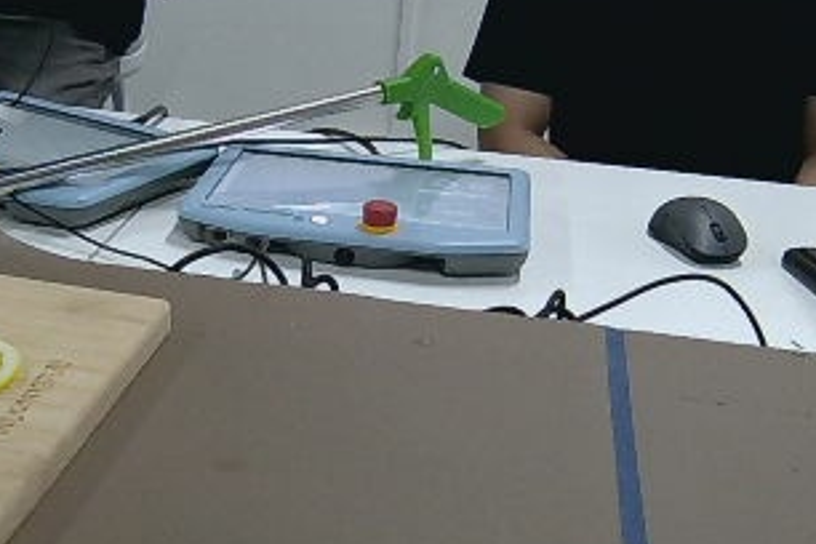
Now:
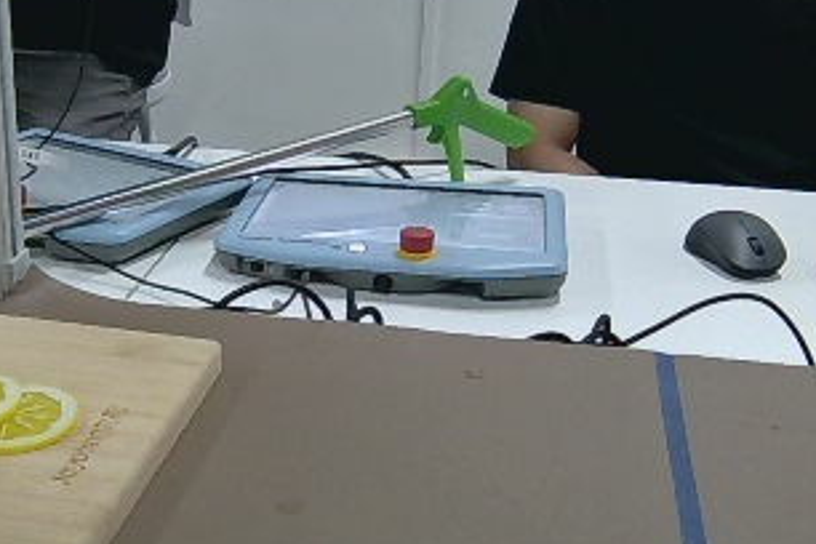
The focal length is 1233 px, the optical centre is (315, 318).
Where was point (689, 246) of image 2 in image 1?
[651, 231]
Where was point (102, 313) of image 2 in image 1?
[56, 270]
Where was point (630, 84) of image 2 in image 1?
[603, 69]
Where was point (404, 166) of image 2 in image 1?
[372, 142]
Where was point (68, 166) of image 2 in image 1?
[34, 130]
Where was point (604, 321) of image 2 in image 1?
[558, 296]
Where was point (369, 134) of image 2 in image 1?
[338, 108]
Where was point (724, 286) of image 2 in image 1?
[682, 269]
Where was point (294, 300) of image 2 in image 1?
[253, 268]
